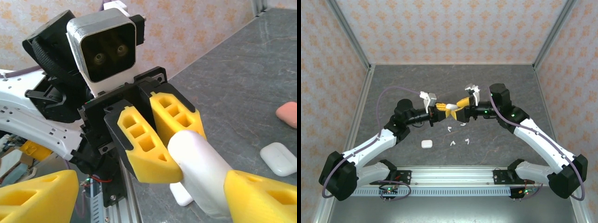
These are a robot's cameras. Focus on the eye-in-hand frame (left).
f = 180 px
(1) How far is it from the fingertips to the pink case seen at x=288, y=113? Give it in centimetres. Leave out the unit.
Solution: 38.4
